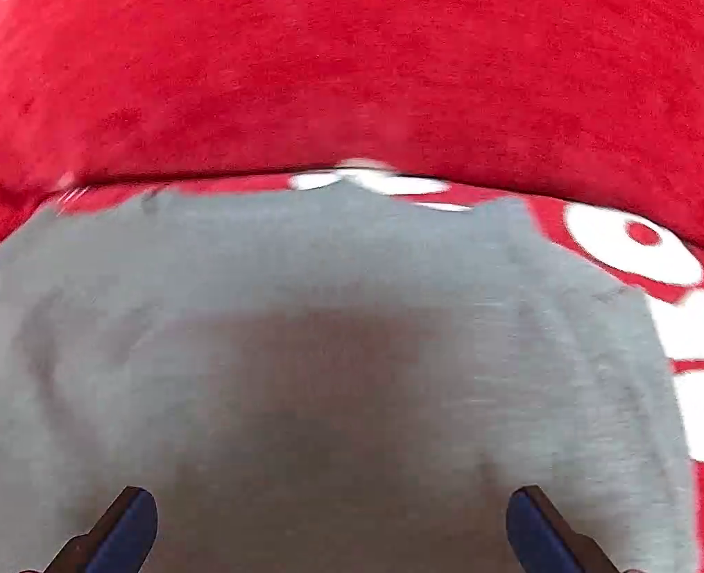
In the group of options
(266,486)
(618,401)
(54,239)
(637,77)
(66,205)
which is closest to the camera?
(266,486)

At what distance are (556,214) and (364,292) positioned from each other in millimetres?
145

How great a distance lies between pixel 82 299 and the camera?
20.6 centimetres

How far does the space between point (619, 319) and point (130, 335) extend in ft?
0.812

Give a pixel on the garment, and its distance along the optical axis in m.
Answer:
(341, 348), 0.181 m

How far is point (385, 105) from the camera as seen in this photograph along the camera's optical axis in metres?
0.234

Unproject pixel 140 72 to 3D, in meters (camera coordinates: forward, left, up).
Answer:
(0.219, 0.125, 0.140)

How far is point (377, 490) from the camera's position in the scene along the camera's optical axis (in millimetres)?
137

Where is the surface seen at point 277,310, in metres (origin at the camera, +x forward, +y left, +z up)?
(0.198, 0.035, -0.011)

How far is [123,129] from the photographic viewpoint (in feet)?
0.814

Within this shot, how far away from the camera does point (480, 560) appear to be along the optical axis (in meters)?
0.116

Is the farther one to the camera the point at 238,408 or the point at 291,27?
the point at 291,27

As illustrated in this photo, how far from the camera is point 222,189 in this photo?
0.282 m

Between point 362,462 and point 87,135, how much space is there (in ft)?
0.922

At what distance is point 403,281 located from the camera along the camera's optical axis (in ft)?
0.683

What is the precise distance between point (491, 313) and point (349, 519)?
11.3 cm

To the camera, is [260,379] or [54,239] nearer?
[260,379]

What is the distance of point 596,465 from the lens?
0.446ft
